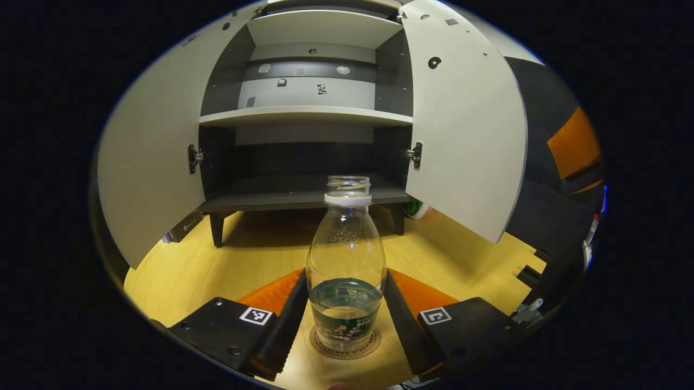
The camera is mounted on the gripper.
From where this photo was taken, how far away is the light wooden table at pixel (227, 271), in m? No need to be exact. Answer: 0.25m
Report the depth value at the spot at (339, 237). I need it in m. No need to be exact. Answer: 0.11m
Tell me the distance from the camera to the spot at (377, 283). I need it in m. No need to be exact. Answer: 0.11m
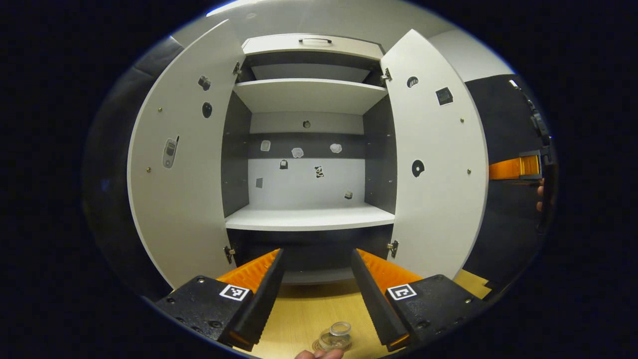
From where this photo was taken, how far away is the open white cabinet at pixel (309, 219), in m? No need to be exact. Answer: 0.41m
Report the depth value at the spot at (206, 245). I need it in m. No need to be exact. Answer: 0.24m
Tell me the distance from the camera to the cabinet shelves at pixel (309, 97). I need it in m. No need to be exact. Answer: 0.49m
